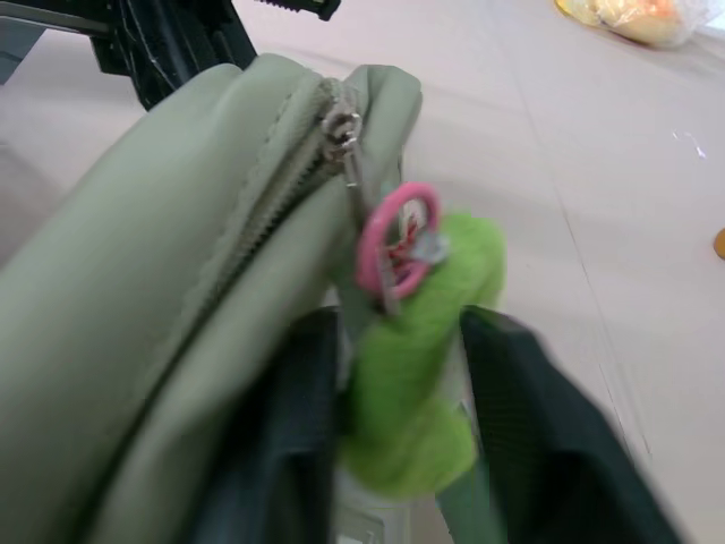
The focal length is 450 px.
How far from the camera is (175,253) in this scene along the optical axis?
63 millimetres

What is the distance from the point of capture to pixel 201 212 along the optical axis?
6.5 cm

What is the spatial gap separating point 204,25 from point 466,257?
80 millimetres

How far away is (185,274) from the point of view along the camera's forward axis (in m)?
0.063

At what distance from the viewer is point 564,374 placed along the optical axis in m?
0.071

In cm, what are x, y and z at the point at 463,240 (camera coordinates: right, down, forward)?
(2.3, -0.7, 9.9)

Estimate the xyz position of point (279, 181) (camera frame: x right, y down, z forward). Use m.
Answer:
(-0.013, -0.015, 0.073)

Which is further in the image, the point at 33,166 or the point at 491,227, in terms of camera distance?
the point at 33,166

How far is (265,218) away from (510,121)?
35.4 centimetres

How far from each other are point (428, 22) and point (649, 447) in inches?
16.26

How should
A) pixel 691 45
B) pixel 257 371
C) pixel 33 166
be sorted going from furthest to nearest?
pixel 691 45 > pixel 33 166 > pixel 257 371

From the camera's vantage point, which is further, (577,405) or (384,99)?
(384,99)

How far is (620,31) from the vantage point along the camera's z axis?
50.5 cm

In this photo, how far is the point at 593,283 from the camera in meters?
0.282

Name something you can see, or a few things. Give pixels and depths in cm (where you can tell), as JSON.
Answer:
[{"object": "pink ring", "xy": [391, 231]}, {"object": "green plush keychain", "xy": [412, 375], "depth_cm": 8.8}]

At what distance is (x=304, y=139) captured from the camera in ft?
0.254

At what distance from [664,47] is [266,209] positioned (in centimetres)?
63.2

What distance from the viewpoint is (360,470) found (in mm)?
91
